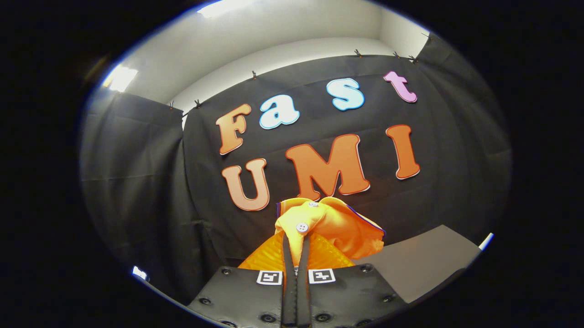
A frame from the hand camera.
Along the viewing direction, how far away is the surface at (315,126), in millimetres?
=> 723 mm
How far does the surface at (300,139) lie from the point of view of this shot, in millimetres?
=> 737 mm
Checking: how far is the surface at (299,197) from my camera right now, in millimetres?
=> 737 mm
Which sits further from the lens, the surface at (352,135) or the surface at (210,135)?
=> the surface at (210,135)
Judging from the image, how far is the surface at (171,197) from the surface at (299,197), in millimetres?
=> 853 mm
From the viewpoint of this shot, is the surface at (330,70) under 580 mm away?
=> no
